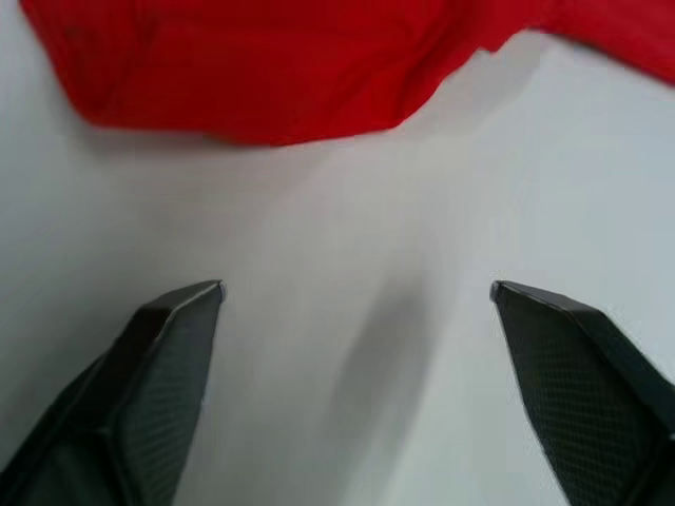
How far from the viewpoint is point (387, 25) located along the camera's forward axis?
0.471ft

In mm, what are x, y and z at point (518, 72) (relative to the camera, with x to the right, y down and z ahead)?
(73, -71, 164)

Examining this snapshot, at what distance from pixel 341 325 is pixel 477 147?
8.0cm

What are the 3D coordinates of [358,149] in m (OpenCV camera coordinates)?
(0.007, -0.032, 0.130)

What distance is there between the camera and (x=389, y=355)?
0.111 meters

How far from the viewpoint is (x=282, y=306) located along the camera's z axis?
108 mm

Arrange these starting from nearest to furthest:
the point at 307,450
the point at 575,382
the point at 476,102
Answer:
1. the point at 575,382
2. the point at 307,450
3. the point at 476,102

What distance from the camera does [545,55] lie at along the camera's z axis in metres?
0.174

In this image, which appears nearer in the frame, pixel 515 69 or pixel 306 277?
pixel 306 277

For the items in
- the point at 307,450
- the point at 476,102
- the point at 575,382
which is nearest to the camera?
the point at 575,382

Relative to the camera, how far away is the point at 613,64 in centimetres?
19.3

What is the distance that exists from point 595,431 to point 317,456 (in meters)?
0.061

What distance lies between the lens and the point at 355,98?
0.432 ft

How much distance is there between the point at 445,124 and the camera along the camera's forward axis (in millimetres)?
141

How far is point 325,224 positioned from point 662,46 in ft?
0.672

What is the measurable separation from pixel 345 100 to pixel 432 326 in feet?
0.243

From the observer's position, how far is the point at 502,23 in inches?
6.42

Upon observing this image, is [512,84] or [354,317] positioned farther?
[512,84]

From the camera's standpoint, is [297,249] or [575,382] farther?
[297,249]

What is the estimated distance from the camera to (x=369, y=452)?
103 mm

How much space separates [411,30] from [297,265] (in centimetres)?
9.9

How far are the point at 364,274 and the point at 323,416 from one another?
39 mm

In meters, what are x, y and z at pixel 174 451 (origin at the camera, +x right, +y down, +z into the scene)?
(-0.027, 0.034, 0.070)
